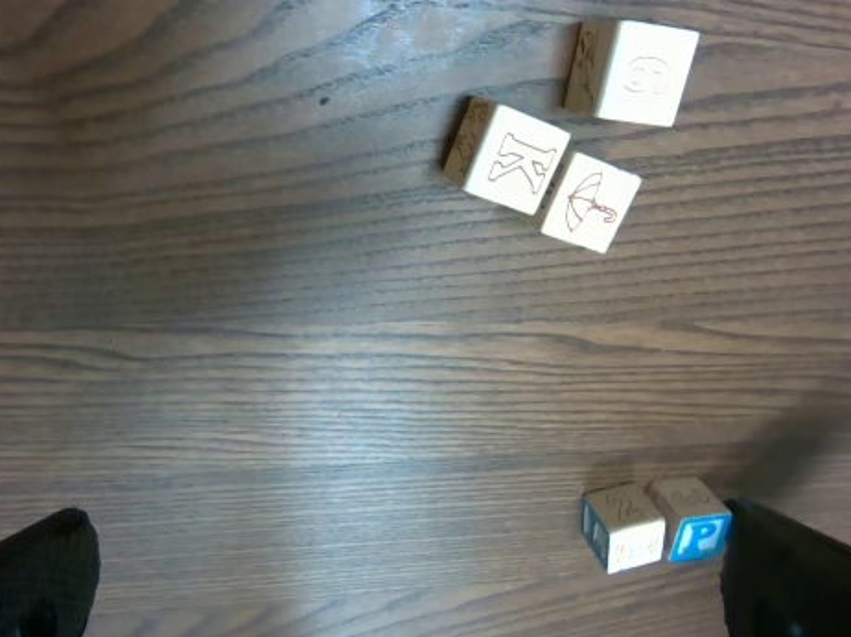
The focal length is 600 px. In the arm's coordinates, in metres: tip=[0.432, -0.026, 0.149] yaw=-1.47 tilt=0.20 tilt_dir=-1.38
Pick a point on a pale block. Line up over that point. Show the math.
Pale block: at (503, 159)
Going straight down, the gripper lands at: (321, 252)
Offset right in the image: about 0.060 m
Offset up in the image: about 0.039 m
Image right, in the arm's axes = (cos(yaw), sin(yaw)) = (cos(-1.47), sin(-1.47)) = (0.101, -0.995)
Image up, in the arm's axes = (-sin(yaw), cos(yaw)) = (0.995, 0.101)
Move = offset right * image right + offset up * image up = 0.060 * (0.101, -0.995) + 0.039 * (0.995, 0.101) = (0.045, -0.056) m
Target = tip + move = (0.432, -0.026) + (0.045, -0.056) = (0.477, -0.082) m
Distance to move = sqrt(0.045^2 + (-0.056)^2) = 0.072 m
Lined up already (within 0.02 m)? 0.072 >= 0.02, so no
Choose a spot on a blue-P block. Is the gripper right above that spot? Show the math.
Blue-P block: at (700, 536)
Going straight down, the gripper lands at: (321, 252)
Offset right in the image: about 0.186 m
Offset up in the image: about -0.156 m
Image right, in the arm's axes = (cos(yaw), sin(yaw)) = (cos(-1.47), sin(-1.47)) = (0.101, -0.995)
Image up, in the arm's axes = (-sin(yaw), cos(yaw)) = (0.995, 0.101)
Move = offset right * image right + offset up * image up = 0.186 * (0.101, -0.995) + (-0.156) * (0.995, 0.101) = (-0.136, -0.201) m
Target = tip + move = (0.432, -0.026) + (-0.136, -0.201) = (0.296, -0.227) m
Distance to move = sqrt((-0.136)^2 + (-0.201)^2) = 0.243 m
Lined up (within 0.02 m)? 0.243 >= 0.02, so no
